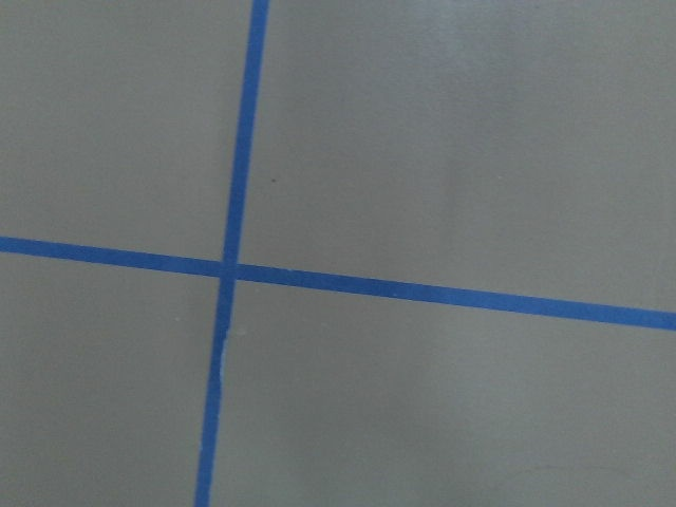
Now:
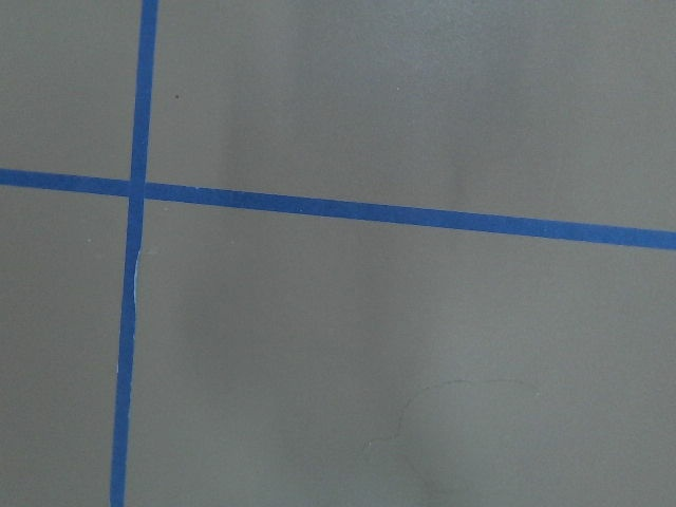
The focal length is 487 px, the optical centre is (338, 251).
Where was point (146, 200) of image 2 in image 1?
[237, 281]
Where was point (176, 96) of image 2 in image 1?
[272, 181]
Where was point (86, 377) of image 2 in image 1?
[168, 453]
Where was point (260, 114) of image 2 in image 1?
[356, 201]
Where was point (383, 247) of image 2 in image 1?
[476, 337]
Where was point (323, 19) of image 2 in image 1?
[423, 111]
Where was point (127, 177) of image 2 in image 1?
[219, 258]
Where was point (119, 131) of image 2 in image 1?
[213, 212]
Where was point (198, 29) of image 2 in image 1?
[296, 115]
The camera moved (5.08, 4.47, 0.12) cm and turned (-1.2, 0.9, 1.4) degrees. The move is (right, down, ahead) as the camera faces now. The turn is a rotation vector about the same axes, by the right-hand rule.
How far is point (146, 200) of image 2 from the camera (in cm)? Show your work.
In image 1: (237, 281)
Lens distortion: small
Corrected for the turn = (237, 281) rotated by (1.2, -0.9, -1.4) degrees = (230, 273)
Shift in x = 230 - 146 = 84 px
Pixels from centre = 230 - 338 = -108 px
Depth = (focal length * move right - pixels from centre * move ahead) / shift = (487 * 5.08 - (-108) * 0.12) / 84 = (2473.96 - (-12.96)) / 84 = 2486.92 / 84 = 29.6 cm
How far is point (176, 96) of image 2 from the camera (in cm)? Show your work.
In image 1: (272, 181)
Lens distortion: small
Corrected for the turn = (272, 181) rotated by (1.2, -0.9, -1.4) degrees = (262, 172)
Shift in x = 262 - 176 = 86 px
Pixels from centre = 262 - 338 = -76 px
Depth = (focal length * move right - pixels from centre * move ahead) / shift = (487 * 5.08 - (-76) * 0.12) / 86 = (2473.96 - (-9.12)) / 86 = 2483.08 / 86 = 28.9 cm
